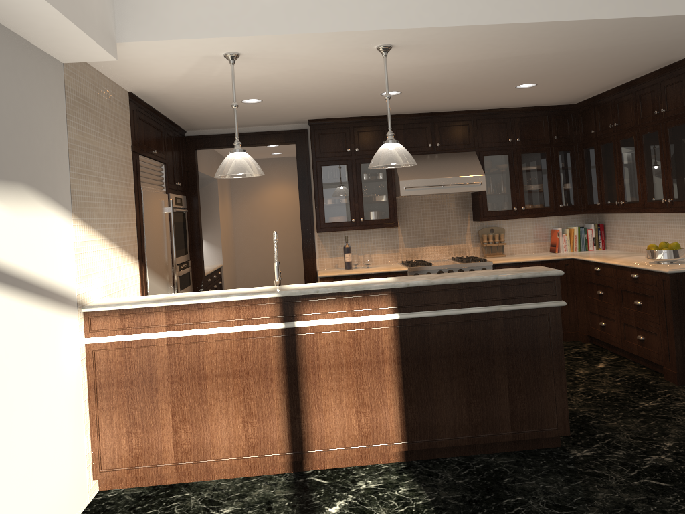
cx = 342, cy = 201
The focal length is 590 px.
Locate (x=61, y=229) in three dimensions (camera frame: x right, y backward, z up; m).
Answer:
(-1.52, -3.20, -0.15)

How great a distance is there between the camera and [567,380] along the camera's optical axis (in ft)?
16.3

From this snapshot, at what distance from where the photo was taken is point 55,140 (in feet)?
10.5

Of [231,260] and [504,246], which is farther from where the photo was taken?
[231,260]

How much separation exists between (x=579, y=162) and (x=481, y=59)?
9.70 ft

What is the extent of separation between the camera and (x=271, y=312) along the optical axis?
349 cm

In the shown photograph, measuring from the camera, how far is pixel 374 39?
12.1ft

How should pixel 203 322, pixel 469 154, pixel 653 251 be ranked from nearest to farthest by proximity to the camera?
pixel 203 322 → pixel 653 251 → pixel 469 154

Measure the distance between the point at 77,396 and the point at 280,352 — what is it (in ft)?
3.72

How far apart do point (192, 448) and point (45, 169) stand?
178cm

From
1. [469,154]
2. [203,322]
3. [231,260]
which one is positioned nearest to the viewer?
[203,322]

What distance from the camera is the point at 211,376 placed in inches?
136

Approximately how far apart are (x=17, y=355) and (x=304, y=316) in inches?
58.7

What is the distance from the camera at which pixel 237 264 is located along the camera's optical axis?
10.2 metres

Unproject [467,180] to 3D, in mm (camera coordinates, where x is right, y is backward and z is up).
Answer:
(1344, -6328, 223)

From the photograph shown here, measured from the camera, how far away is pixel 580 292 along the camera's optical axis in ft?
20.5

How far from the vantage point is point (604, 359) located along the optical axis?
554 centimetres

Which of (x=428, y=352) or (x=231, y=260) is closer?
(x=428, y=352)

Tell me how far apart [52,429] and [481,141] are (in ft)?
16.8

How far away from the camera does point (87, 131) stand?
145 inches

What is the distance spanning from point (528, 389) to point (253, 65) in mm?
2758

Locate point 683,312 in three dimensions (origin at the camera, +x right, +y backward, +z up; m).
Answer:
(2.71, -4.68, -0.88)
